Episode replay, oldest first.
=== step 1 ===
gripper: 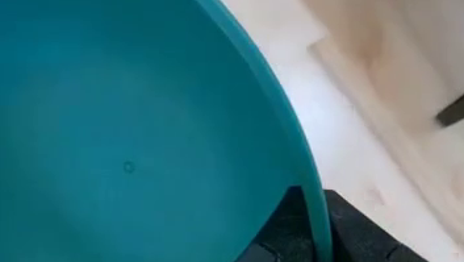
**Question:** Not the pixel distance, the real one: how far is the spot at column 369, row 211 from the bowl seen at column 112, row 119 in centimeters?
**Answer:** Straight line: 22.2 centimetres.

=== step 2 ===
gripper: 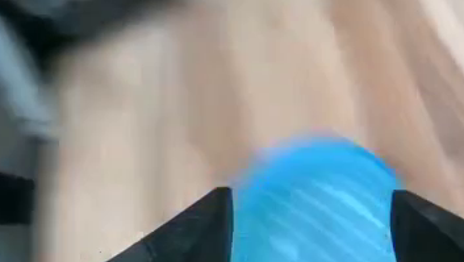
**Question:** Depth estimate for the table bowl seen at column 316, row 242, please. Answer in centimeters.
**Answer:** Somewhere near 28.8 centimetres.

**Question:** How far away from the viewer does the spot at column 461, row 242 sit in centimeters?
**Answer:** It's roughly 7.1 centimetres from the lens.

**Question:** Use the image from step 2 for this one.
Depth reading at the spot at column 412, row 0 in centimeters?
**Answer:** Close to 35.5 centimetres.

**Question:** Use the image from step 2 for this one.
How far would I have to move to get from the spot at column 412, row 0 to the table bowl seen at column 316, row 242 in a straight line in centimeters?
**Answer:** The distance is about 22.4 centimetres.

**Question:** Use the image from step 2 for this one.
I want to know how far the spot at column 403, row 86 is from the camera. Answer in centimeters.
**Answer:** About 32.4 centimetres.

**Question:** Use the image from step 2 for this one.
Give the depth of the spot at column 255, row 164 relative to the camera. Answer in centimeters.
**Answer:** 36.2 centimetres.

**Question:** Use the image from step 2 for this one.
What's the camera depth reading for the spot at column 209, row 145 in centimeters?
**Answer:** Roughly 39.7 centimetres from the viewpoint.

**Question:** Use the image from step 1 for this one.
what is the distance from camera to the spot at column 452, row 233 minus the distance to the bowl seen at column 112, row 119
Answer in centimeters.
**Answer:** 15.7 centimetres more distance.

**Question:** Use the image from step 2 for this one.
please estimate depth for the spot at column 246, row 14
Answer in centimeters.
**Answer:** It's roughly 45.3 centimetres from the lens.

